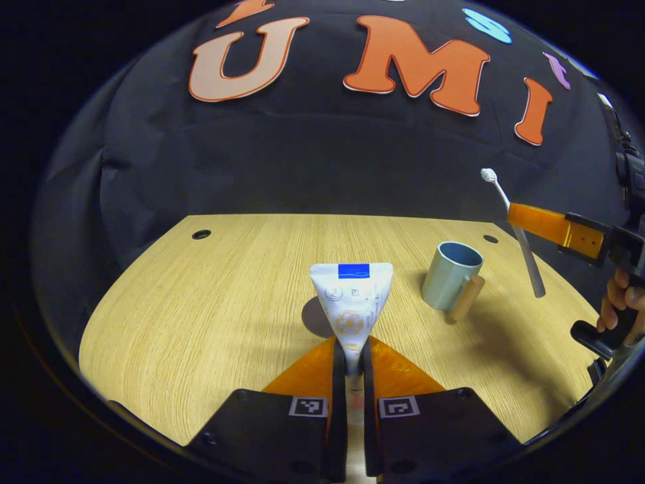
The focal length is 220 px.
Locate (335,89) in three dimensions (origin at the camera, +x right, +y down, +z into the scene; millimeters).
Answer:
(15, -456, 430)

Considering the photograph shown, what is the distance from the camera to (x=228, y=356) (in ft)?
0.682

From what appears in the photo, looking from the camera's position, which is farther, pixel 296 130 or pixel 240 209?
pixel 240 209

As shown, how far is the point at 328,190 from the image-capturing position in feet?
2.067

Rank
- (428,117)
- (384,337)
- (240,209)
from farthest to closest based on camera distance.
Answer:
(240,209), (428,117), (384,337)

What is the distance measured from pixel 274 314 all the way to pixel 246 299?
2.25 inches

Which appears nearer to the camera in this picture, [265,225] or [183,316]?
[183,316]

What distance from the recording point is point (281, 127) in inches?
20.25

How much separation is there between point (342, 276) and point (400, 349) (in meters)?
0.186

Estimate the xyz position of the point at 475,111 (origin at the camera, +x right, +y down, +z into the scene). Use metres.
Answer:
(0.436, -0.459, 0.405)

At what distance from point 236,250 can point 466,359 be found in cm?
45.7

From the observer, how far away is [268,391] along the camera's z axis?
2.78 inches

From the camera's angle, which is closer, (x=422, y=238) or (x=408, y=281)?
(x=408, y=281)

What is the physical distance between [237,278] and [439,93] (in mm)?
719

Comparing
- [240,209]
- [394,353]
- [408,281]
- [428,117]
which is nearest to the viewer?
[394,353]

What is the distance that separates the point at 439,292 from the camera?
27.2 centimetres

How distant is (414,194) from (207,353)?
0.684 metres

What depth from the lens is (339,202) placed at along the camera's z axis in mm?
652

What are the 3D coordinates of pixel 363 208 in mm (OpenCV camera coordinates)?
(126, -122, 660)

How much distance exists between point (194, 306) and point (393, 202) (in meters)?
0.613

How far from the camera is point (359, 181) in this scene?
60.9 cm

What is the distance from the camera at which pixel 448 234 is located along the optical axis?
51.0 cm

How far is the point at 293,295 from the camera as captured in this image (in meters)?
0.314
